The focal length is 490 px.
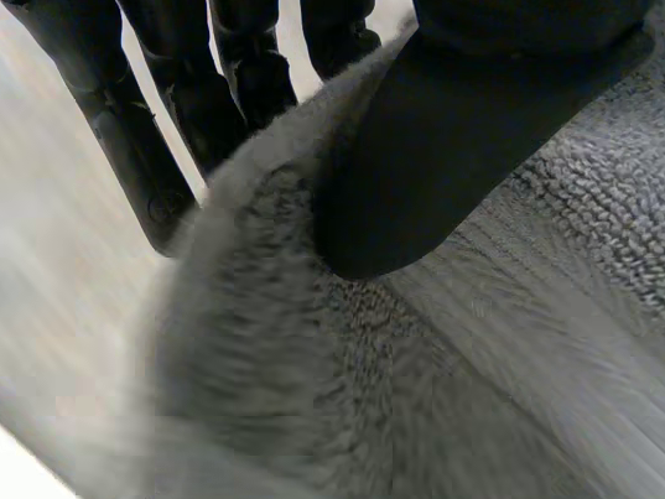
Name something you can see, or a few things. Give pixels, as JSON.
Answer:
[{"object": "towel", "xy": [437, 386]}]

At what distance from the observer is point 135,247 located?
0.543 metres

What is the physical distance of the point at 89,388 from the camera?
55.2 centimetres

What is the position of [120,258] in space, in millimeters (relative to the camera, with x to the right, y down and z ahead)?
(-239, 10, 540)

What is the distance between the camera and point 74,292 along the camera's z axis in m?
0.530

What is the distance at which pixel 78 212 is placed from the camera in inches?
20.40

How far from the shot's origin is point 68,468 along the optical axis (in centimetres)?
55.6

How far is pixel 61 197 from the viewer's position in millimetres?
510

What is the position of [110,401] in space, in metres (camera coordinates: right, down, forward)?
(-0.261, 0.179, 0.562)

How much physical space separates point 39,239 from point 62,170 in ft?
0.261

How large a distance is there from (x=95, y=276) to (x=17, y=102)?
19.9 centimetres

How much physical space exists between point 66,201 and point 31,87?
121 millimetres

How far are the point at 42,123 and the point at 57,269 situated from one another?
0.157m

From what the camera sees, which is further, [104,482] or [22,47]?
[104,482]

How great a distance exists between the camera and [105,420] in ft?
1.851

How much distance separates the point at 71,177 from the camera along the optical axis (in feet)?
1.674
